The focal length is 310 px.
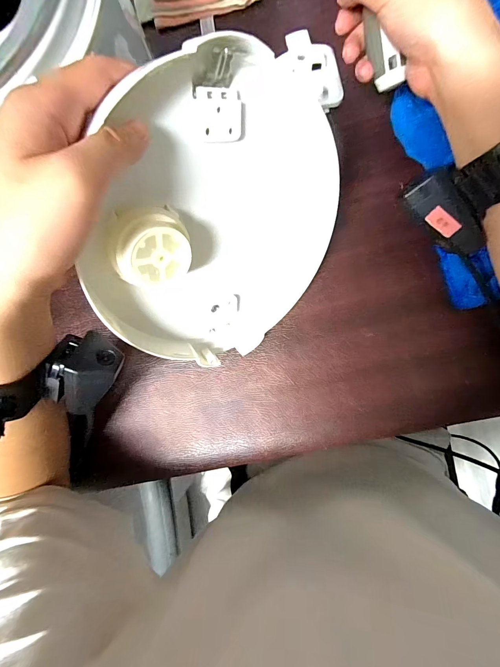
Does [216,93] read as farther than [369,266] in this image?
No

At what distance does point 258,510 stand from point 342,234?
297mm

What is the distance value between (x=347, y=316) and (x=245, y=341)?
10.4cm

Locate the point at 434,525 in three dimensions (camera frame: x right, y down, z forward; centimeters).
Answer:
(14.8, 15.4, 24.7)

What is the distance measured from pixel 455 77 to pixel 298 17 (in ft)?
0.824

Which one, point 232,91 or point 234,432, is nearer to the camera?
point 232,91

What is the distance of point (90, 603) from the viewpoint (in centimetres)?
21.7

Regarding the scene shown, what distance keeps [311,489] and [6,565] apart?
0.878 feet

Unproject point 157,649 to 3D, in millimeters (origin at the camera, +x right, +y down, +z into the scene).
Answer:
(-57, 194, 190)

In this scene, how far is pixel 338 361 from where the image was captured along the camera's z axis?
1.005 feet

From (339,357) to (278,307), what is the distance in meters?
0.079

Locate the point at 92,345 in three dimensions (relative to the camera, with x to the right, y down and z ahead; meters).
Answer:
(-0.120, 0.009, 0.236)

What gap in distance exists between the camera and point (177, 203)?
21.2cm

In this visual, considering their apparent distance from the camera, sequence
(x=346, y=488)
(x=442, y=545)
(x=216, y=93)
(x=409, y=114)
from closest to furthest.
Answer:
(x=216, y=93) → (x=442, y=545) → (x=409, y=114) → (x=346, y=488)

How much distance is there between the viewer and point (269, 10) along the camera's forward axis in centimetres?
34.2

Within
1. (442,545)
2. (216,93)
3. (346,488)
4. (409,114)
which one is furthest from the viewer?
(346,488)

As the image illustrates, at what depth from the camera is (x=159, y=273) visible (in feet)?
0.660

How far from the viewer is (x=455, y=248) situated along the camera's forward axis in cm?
24.4

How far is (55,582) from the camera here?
21.0 cm

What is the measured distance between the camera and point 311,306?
311mm

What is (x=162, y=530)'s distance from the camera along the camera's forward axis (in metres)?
0.431

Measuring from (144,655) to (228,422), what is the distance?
171mm
